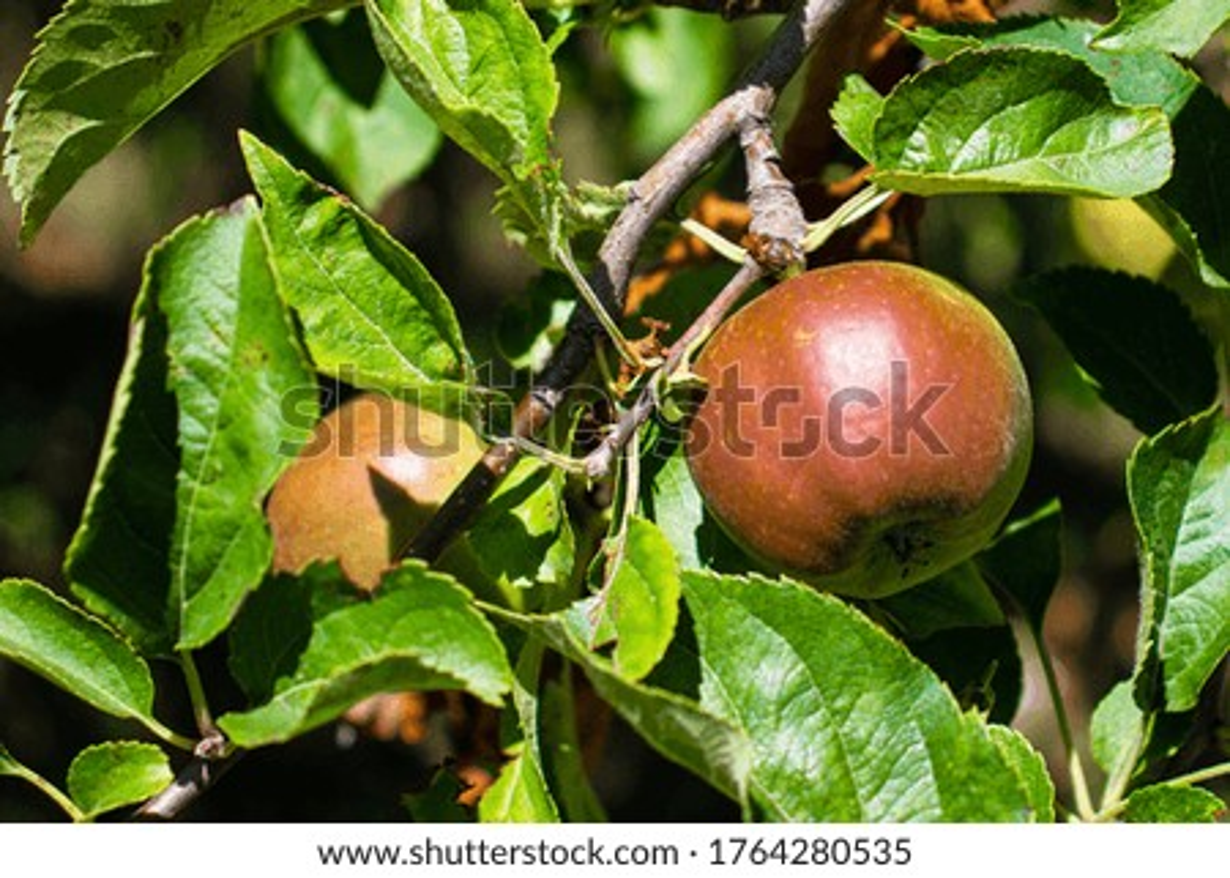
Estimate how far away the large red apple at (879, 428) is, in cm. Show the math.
Endpoints: (685, 434), (1032, 432)
Physical size ≈ 5.9 cm
Size in pixels = √((1032 − 685)² + (434 − 432)²) = 347 px
Focal length ≈ 3270 px
Depth = focal length × physical size ÷ size in pixels = 3270 × 5.9 ÷ 347 = 55.6 cm
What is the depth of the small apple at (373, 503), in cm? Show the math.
Endpoints: (416, 406), (278, 572)
Physical size ≈ 4.1 cm
Size in pixels = √((416 − 278)² + (572 − 406)²) = 216 px
Depth = focal length × physical size ÷ size in pixels = 3270 × 4.1 ÷ 216 = 62.1 cm
